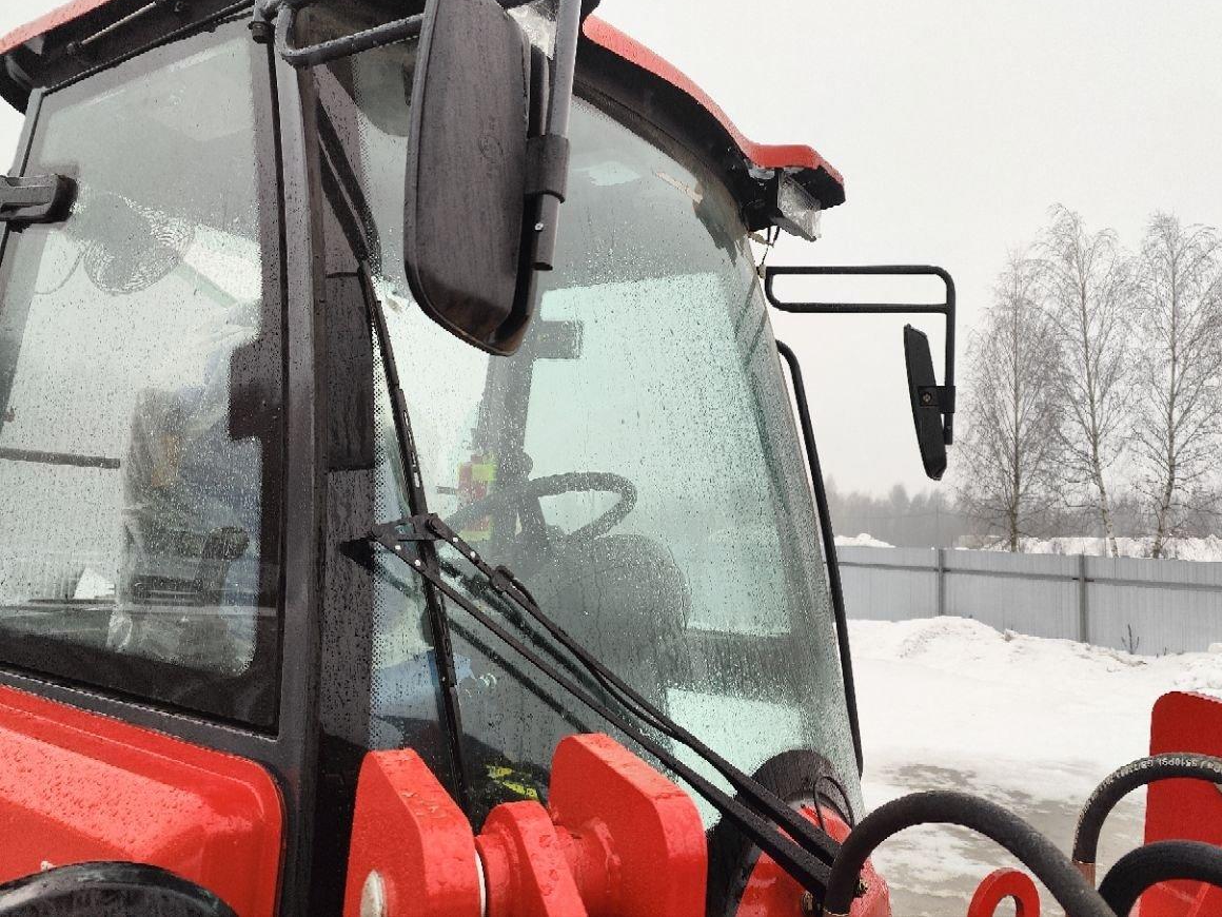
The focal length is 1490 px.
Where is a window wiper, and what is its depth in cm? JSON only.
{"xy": [743, 808], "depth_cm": 167.9}
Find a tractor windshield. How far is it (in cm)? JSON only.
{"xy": [605, 460], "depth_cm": 187.6}
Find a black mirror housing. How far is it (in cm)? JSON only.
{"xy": [471, 169], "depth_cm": 139.6}
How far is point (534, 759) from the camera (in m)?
1.693
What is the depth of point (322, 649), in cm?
158.2
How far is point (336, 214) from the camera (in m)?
1.702
